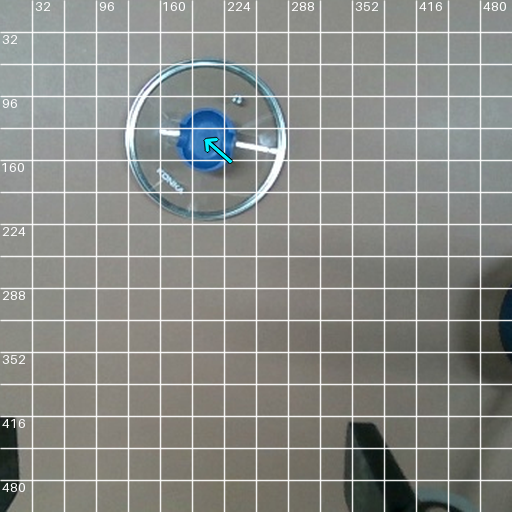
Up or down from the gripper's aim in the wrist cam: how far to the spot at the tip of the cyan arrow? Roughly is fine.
130 mm up
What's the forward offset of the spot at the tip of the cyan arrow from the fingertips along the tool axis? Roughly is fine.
399 mm
